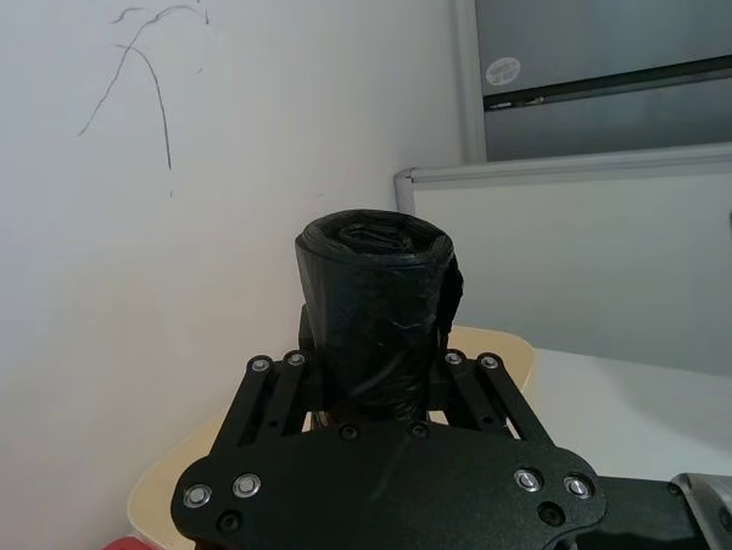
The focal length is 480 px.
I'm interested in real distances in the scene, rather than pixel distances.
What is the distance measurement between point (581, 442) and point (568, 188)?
336mm

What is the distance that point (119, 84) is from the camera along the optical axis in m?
0.349

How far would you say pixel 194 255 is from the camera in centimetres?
43.3

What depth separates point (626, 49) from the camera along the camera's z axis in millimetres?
849

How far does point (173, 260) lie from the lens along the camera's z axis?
415 millimetres

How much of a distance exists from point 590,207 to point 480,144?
0.404 meters

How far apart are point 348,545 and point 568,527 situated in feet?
0.151

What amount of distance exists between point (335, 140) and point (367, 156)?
0.252 ft

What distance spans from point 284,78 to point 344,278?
41.3 cm

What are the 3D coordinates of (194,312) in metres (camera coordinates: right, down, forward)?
(-0.161, 0.035, 0.446)

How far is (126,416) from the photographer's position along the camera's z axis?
40.8 cm

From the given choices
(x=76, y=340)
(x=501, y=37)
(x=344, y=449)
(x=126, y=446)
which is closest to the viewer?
(x=344, y=449)

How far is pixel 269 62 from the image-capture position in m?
0.475

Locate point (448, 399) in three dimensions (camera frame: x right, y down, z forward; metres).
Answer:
(0.027, 0.041, 0.158)

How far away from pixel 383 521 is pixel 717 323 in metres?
0.712

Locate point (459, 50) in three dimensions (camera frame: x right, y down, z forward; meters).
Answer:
(0.177, -0.424, 0.911)

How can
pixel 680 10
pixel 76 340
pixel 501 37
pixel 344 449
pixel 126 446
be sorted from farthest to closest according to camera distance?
pixel 501 37 > pixel 680 10 > pixel 126 446 > pixel 76 340 > pixel 344 449

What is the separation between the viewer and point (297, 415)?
0.152 m

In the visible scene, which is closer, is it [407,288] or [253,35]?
[407,288]

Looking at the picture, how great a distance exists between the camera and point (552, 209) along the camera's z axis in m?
0.680

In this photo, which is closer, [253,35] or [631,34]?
[253,35]

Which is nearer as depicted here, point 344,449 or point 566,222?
point 344,449

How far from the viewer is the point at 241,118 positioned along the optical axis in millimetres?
454
